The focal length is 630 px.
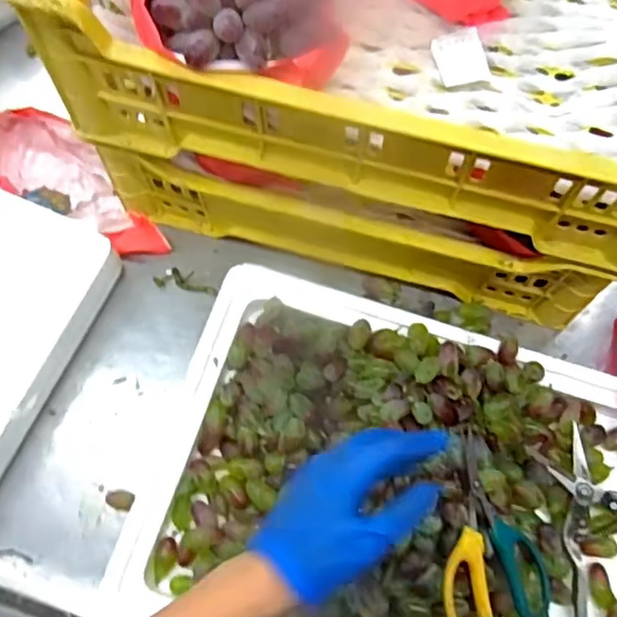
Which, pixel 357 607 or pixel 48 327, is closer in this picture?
pixel 357 607

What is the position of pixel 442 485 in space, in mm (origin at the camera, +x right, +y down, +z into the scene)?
(103, 135, 479)

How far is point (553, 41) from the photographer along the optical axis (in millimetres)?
488

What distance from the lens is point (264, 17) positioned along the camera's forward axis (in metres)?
0.388

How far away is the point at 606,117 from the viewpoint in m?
0.469

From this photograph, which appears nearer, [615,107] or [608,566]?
[615,107]

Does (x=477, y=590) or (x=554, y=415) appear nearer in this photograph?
(x=477, y=590)

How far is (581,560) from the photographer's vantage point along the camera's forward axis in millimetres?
508

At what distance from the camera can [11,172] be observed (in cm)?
63.4

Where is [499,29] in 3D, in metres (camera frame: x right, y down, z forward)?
(0.150, -0.219, 0.488)

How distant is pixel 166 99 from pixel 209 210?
0.167 metres

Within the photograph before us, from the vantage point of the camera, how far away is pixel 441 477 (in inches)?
18.89

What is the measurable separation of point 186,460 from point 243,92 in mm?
294

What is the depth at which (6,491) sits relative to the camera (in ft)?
1.785

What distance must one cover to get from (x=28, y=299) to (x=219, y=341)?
0.566 ft

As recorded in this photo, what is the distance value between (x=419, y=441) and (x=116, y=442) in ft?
0.861

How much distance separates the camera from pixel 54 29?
404mm

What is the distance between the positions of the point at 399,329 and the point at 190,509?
0.229 metres

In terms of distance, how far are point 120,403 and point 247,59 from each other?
32.6 cm

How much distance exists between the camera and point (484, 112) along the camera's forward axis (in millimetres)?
464

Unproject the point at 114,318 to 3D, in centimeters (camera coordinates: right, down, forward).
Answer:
(-18.0, 0.9, 60.0)
